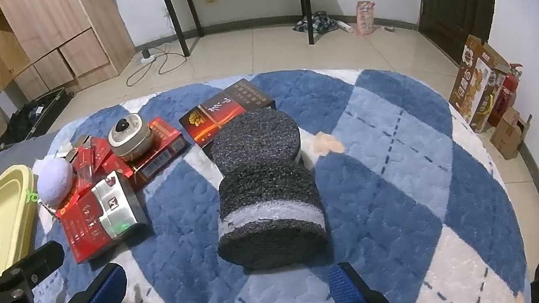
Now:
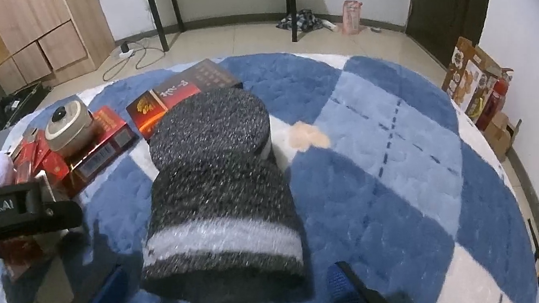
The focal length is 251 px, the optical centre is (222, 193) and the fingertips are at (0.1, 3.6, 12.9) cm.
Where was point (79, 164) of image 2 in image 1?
[142, 167]
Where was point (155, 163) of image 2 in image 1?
[218, 166]
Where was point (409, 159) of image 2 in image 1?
[406, 160]
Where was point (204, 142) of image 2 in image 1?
[255, 151]
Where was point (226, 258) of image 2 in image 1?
[281, 223]
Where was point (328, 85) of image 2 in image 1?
[342, 100]
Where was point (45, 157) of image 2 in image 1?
[104, 161]
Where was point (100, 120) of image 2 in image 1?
[156, 130]
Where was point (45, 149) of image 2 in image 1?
[103, 154]
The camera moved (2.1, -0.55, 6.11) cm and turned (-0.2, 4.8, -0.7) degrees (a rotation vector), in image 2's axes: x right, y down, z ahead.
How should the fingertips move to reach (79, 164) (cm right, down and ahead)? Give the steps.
Same point in image 1: (142, 167)
Lens distortion: too large to triangulate
Depth ≈ 21.2 cm
Right of the camera ≈ -13.8 cm
Down from the camera ≈ -2.9 cm
From the fingertips = (right, down, depth) - fingertips = (-13.8, -2.9, 21.2) - (0.1, 3.6, 12.9) = (-13.9, -6.5, 8.3) cm
Between the fingers? no
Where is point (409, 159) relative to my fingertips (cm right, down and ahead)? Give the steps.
Same point in image 1: (406, 160)
Lens distortion: too large to triangulate
Depth ≈ 16.6 cm
Right of the camera ≈ 15.8 cm
Down from the camera ≈ -2.9 cm
From the fingertips = (right, down, depth) - fingertips = (15.8, -2.9, 16.6) - (0.1, 3.6, 12.9) = (15.7, -6.5, 3.7) cm
Between the fingers? no
